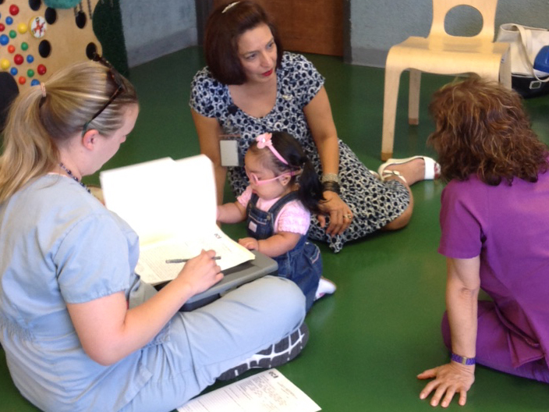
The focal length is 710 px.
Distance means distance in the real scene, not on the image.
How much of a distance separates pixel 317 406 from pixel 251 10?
1.17m

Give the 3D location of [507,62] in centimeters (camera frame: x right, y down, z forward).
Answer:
(99, -61, 303)

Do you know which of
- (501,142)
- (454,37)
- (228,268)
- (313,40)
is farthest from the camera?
(313,40)

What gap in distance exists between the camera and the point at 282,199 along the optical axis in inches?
77.3

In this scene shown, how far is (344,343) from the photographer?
74.9 inches

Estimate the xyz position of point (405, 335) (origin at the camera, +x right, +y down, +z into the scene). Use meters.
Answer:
(0.35, 0.35, 1.92)

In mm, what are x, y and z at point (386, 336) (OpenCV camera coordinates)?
(303, 354, 1922)

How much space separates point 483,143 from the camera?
1.45 m

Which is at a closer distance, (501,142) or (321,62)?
(501,142)

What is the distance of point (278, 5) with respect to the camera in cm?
470

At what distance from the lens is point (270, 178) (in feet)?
6.33

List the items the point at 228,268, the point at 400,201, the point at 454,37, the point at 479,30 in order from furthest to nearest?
the point at 479,30, the point at 454,37, the point at 400,201, the point at 228,268

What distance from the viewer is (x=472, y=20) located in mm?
3864

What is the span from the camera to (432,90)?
3.84 metres

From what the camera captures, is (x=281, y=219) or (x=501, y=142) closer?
(x=501, y=142)

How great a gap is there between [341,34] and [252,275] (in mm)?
3114

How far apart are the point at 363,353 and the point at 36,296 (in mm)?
869

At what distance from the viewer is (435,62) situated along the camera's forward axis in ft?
9.37

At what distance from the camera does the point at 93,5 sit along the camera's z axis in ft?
12.9

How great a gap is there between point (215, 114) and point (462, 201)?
1.04 m

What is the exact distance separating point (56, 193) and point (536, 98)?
2.95 metres

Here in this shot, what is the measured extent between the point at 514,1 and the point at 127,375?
10.0 feet
